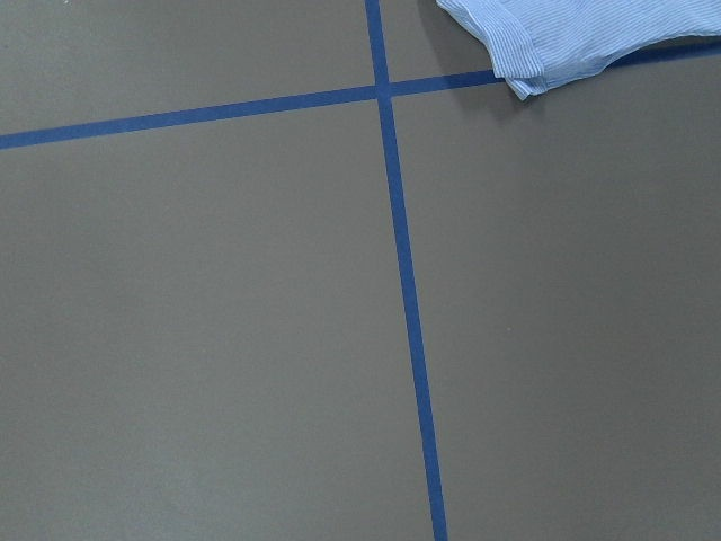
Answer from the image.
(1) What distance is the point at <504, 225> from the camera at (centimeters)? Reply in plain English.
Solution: From the lens, the point at <504, 225> is about 37.9 centimeters away.
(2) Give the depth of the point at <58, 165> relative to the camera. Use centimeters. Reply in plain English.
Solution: The point at <58, 165> appears at a camera distance of 37.9 centimeters.
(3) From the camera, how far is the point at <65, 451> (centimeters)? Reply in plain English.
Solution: The scene depth at the point at <65, 451> is 38.4 centimeters.
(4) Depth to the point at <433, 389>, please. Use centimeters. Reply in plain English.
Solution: The distance from the camera to the point at <433, 389> is 38.2 centimeters.
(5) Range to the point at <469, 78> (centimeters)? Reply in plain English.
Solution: Relative to the camera, the point at <469, 78> sits at a depth of 37.7 centimeters.
